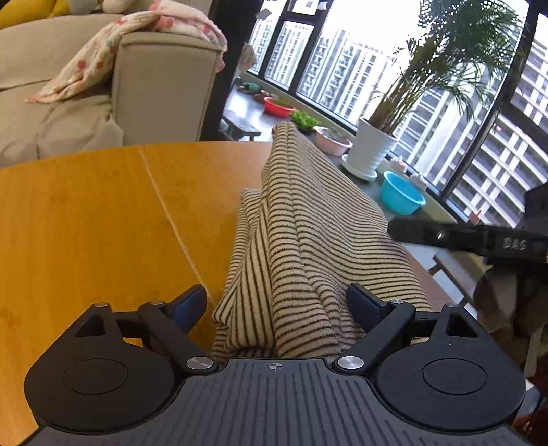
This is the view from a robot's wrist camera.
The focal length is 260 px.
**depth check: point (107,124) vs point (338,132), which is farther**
Point (338,132).

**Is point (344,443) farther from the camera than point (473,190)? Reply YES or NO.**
NO.

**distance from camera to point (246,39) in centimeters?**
97.3 cm.

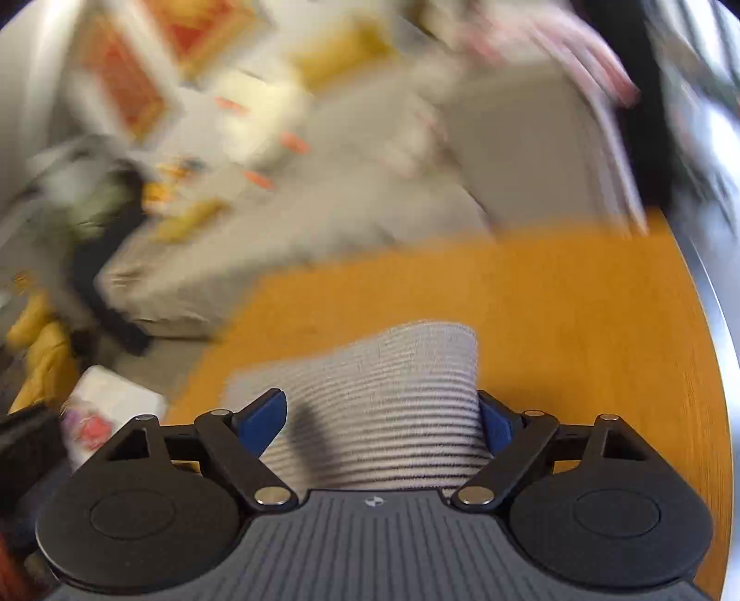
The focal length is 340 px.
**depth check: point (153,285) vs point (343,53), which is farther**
Point (153,285).

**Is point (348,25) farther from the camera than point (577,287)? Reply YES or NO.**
YES.

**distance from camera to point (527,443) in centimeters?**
7.3 cm.

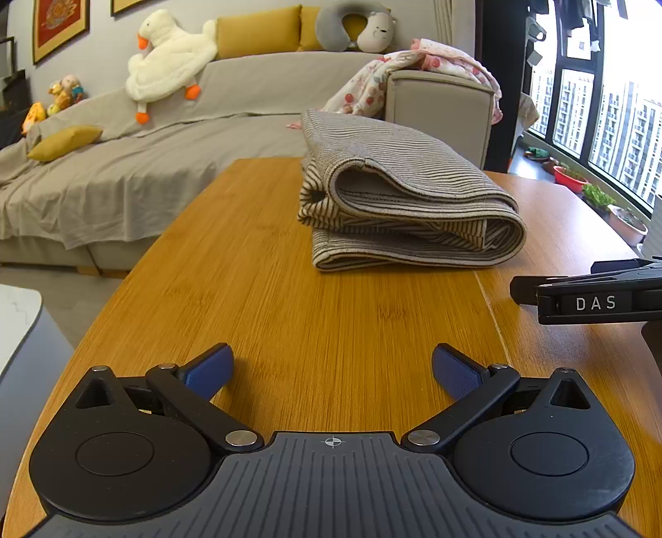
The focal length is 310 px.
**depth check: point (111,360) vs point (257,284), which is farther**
Point (257,284).

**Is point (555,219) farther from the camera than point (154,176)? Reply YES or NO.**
NO.

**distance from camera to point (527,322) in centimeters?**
17.3 cm.

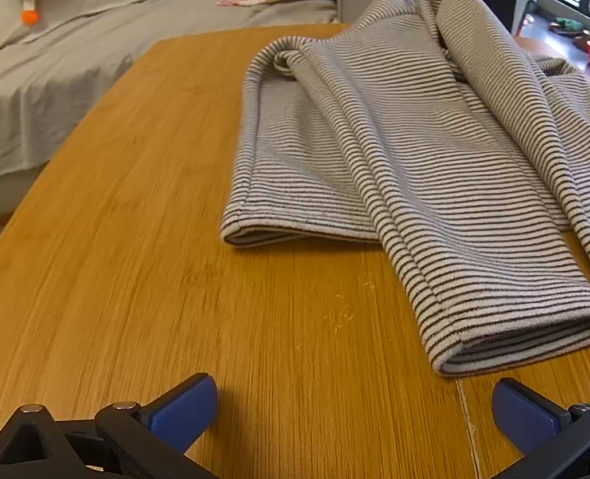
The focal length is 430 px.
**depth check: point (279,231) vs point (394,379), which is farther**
Point (279,231).

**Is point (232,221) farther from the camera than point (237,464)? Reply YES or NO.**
YES.

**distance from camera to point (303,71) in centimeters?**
30.9 cm.

